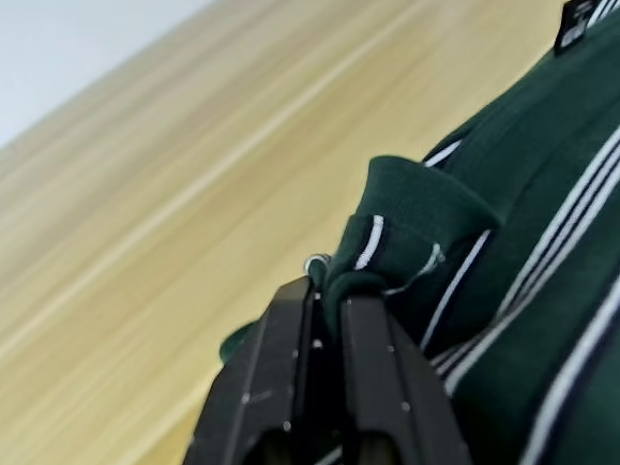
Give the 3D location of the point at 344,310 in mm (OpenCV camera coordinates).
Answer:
(7, 17, 68)

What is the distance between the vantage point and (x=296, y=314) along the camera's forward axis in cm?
6.8

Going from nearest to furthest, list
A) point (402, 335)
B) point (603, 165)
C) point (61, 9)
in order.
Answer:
1. point (402, 335)
2. point (603, 165)
3. point (61, 9)

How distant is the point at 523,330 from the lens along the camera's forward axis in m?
0.069

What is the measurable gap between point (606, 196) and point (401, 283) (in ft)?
0.191

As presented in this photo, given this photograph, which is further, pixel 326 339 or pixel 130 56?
pixel 130 56

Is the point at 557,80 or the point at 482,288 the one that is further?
the point at 557,80

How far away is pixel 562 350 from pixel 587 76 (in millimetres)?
97

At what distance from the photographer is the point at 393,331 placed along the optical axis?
62mm

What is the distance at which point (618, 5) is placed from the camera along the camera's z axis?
12.6cm

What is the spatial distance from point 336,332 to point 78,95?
588 millimetres

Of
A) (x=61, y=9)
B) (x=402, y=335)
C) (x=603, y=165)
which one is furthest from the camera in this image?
(x=61, y=9)

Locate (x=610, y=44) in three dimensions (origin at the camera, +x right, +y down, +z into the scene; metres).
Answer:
(0.107, -0.067, 0.113)

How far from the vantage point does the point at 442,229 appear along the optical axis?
0.087m

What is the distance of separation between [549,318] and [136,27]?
0.611 m

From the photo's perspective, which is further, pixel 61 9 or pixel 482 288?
pixel 61 9

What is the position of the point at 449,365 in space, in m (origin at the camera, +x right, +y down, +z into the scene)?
(0.031, 0.030, 0.071)

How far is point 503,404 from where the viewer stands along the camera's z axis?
0.063m

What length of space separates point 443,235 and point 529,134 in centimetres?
4.7

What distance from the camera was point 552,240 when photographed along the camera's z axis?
8.1cm

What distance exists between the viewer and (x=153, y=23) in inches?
19.83

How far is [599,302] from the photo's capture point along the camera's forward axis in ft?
0.220
